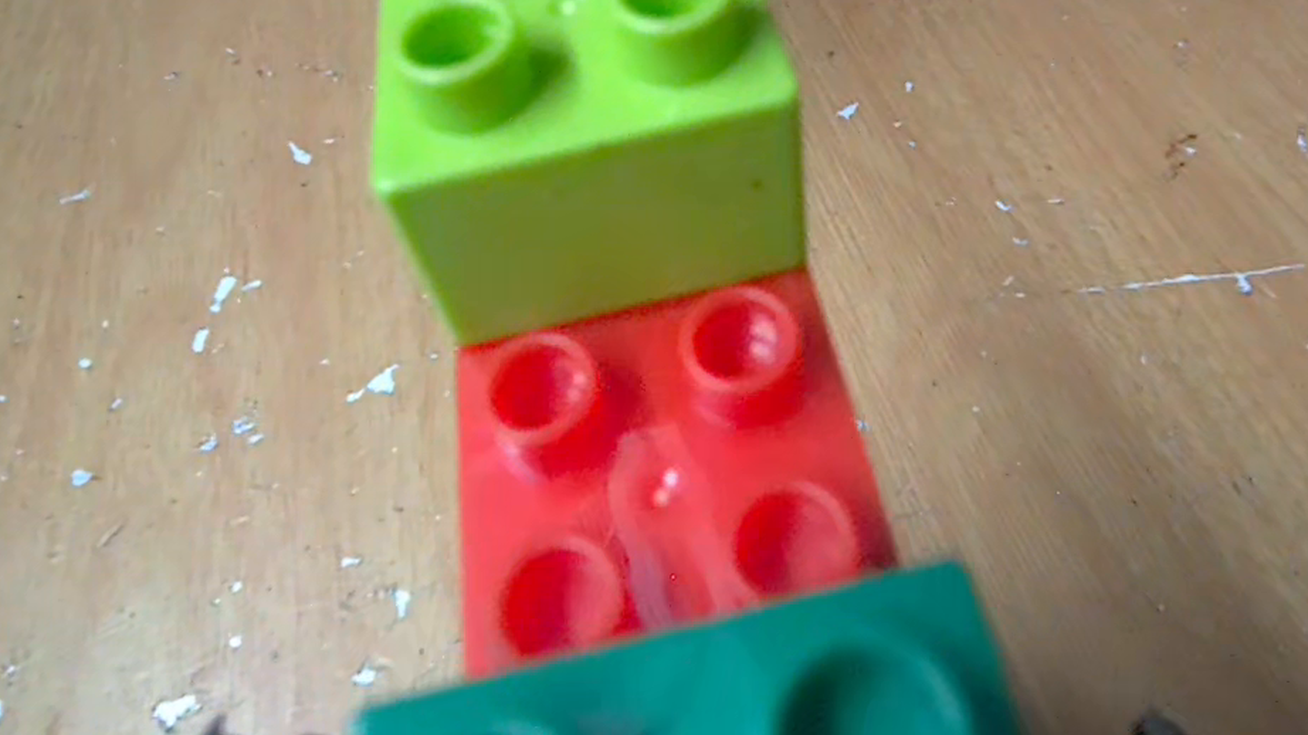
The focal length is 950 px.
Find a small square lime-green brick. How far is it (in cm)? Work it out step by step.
Location: (582, 128)
Endpoints: (374, 128), (780, 40)
Apparent span = √((780 − 374)² + (128 − 40)²) = 415 px
Actual span ≈ 3.0 cm
Depth = focal length × actual span ÷ apparent span = 950 × 3.0 ÷ 415 = 6.9 cm
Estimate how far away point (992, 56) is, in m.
0.296
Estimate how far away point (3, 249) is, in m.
0.281
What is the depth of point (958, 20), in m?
0.308
